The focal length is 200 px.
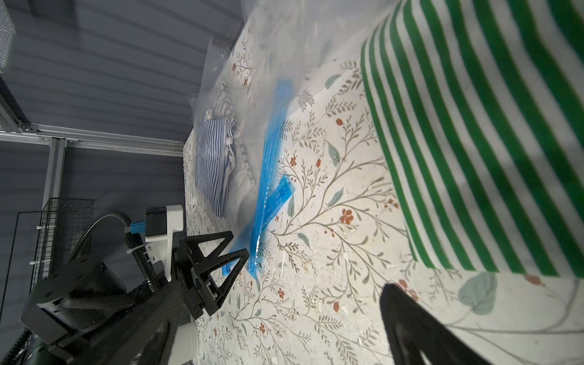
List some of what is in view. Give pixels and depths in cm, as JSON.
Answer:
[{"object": "green-striped garment", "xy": [474, 142], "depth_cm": 10.5}]

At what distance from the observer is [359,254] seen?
8.01 inches

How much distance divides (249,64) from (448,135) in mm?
373

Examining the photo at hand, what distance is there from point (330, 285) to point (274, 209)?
12.4 centimetres

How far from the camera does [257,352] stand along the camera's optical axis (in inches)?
13.70

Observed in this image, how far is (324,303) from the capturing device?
23.7cm

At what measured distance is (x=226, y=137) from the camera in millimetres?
452

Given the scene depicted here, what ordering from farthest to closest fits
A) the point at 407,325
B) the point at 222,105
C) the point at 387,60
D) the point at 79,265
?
the point at 222,105 > the point at 79,265 > the point at 387,60 > the point at 407,325

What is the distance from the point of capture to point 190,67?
54.1cm

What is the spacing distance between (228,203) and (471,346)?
0.406m

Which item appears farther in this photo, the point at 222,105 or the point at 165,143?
the point at 165,143

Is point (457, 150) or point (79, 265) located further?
point (79, 265)

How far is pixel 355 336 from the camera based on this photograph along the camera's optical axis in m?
0.204

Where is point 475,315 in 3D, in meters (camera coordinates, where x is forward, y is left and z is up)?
(0.135, -0.128, -0.084)

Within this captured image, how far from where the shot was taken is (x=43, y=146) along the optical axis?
64.6 centimetres

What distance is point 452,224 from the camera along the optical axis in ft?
0.377

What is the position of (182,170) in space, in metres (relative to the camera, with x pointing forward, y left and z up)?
(0.878, 0.431, 0.033)

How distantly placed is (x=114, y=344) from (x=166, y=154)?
0.913 metres
